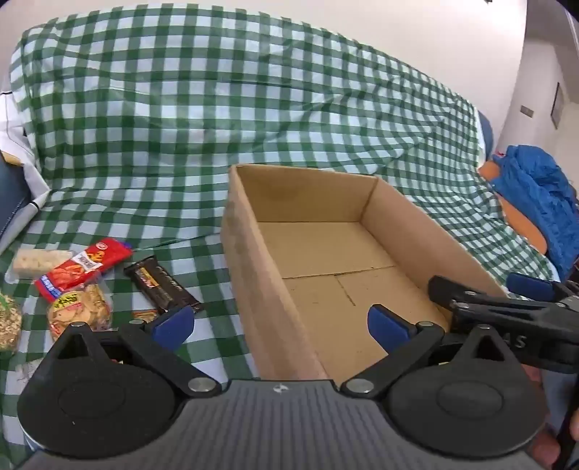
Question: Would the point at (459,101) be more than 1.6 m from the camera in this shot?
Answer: No.

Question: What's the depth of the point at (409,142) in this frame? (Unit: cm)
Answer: 71.4

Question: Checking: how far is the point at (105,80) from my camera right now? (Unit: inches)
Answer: 15.0

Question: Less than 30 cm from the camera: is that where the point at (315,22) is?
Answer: No.

